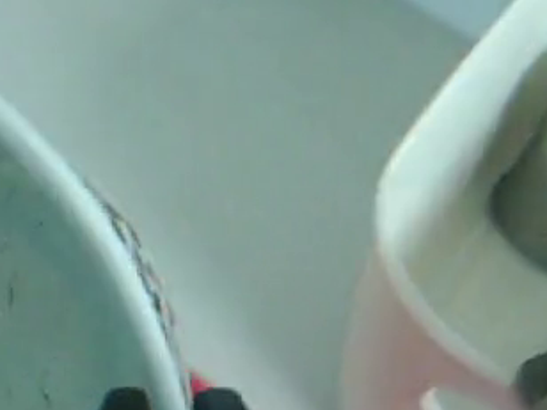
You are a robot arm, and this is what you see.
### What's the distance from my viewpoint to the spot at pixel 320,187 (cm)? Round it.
46

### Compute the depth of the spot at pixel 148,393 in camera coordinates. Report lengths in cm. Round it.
11

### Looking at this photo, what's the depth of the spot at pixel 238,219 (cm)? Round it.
45

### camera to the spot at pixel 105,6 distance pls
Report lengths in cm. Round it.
52

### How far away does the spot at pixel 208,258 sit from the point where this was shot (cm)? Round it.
43

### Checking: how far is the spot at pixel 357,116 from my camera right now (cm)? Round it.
49

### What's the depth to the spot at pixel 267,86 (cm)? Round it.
50

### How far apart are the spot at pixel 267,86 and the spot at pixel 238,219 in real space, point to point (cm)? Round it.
9

